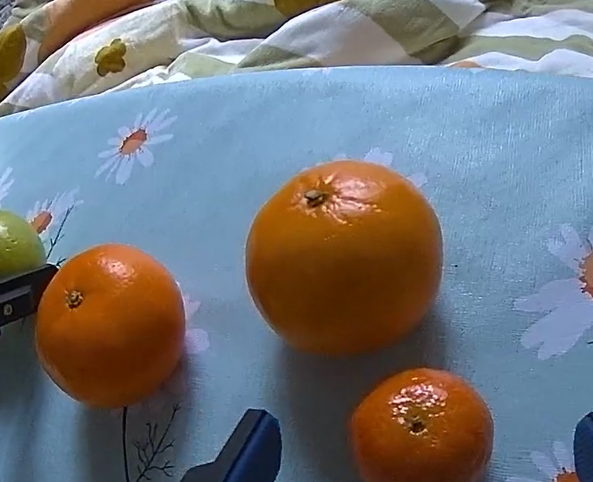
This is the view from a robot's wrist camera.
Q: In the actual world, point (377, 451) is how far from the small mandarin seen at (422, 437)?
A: The direct distance between point (377, 451) and the small mandarin seen at (422, 437) works out to 1.2cm.
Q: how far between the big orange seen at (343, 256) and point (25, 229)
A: The big orange seen at (343, 256) and point (25, 229) are 17.3cm apart.
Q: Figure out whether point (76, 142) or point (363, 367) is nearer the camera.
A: From the camera's viewpoint, the closer of point (363, 367) and point (76, 142) is point (363, 367).
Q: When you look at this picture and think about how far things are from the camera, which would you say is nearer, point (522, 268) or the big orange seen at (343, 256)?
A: The nearer to the camera, of point (522, 268) and the big orange seen at (343, 256), is the big orange seen at (343, 256).
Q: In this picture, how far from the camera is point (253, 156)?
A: The range from the camera to point (253, 156) is 22.4cm.
